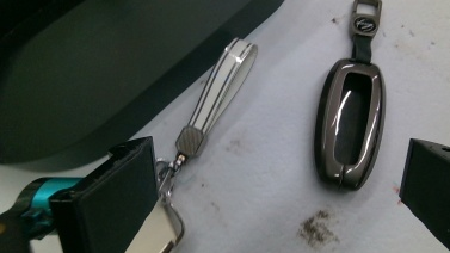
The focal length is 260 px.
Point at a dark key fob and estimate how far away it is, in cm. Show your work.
Pixel: (350, 117)
Edges: (323, 87), (385, 96)
Apparent size = √((385 − 323)² + (96 − 87)²) = 63 px
Real size ≈ 3.9 cm
Depth = focal length × real size / apparent size = 260 × 3.9 / 63 = 16.1 cm
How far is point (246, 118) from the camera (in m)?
0.181
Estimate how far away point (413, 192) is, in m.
0.090
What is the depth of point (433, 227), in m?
0.081
